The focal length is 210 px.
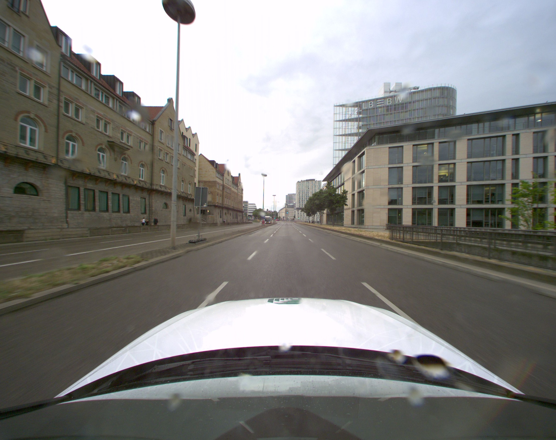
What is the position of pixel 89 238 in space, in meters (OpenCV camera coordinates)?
(-15.85, 1.59, 17.15)

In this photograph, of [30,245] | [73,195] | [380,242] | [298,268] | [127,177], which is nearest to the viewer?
[298,268]

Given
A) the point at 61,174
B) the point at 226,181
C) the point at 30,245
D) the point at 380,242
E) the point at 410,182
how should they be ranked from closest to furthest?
the point at 380,242, the point at 30,245, the point at 61,174, the point at 410,182, the point at 226,181

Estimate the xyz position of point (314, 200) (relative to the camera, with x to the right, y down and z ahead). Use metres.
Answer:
(9.07, -5.06, 58.55)

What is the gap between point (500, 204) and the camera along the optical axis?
3159 centimetres

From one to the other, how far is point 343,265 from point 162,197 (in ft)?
114

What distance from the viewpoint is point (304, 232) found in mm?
25035

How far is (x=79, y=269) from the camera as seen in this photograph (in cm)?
560

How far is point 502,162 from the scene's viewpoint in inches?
1265

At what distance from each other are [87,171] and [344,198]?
127 feet

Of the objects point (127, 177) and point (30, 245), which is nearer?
point (30, 245)

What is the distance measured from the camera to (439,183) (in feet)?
113

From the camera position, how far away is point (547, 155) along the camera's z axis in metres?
29.8

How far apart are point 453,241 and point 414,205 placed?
25.2m

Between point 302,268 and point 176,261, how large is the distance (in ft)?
16.2

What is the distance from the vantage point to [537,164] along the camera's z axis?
30448mm

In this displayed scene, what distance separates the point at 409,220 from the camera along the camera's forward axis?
3599cm

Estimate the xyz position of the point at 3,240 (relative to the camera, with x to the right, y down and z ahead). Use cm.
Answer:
(-1649, 127, 1234)

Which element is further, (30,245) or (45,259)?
(30,245)

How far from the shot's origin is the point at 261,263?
7387mm

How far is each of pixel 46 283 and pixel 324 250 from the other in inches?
362

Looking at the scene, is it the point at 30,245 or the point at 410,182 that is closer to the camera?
the point at 30,245

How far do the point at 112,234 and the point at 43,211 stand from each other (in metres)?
4.99
